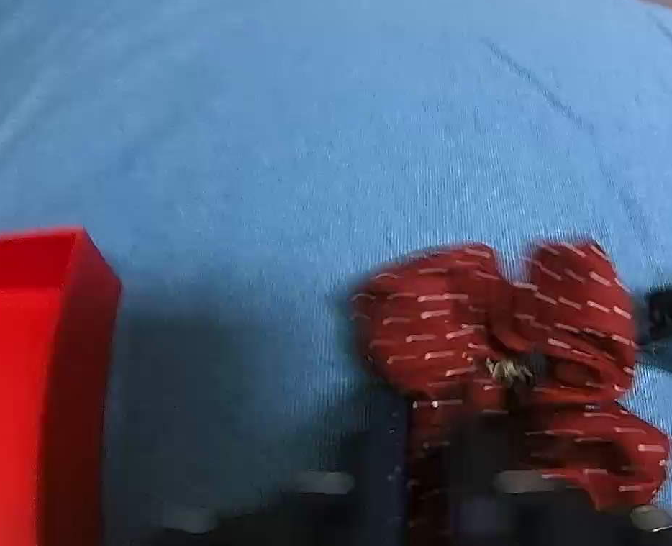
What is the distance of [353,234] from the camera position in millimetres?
163

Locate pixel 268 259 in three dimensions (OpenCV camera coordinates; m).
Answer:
(-0.025, -0.005, 0.158)

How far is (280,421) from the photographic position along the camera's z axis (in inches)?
5.08

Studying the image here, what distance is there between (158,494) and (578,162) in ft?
0.714

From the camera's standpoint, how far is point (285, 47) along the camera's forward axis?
232mm

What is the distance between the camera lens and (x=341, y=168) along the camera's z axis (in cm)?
18.0

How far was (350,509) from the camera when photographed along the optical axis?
7.5 cm

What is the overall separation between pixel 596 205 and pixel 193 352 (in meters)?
0.172

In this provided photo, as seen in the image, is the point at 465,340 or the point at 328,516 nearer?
the point at 328,516

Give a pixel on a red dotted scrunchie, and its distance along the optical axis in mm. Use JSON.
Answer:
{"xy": [498, 370], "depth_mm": 116}

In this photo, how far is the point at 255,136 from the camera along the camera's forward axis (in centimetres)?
19.2

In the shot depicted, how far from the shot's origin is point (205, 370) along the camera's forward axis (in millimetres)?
139

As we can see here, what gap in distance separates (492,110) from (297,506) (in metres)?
0.195

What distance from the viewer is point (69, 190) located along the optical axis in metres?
0.181

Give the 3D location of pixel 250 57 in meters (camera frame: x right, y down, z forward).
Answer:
(-0.053, -0.120, 0.227)

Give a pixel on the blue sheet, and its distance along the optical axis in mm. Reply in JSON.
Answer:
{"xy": [355, 103], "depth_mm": 202}

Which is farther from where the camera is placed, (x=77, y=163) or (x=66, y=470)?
(x=77, y=163)

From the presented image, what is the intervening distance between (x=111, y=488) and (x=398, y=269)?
118 millimetres

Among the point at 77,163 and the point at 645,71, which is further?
the point at 645,71
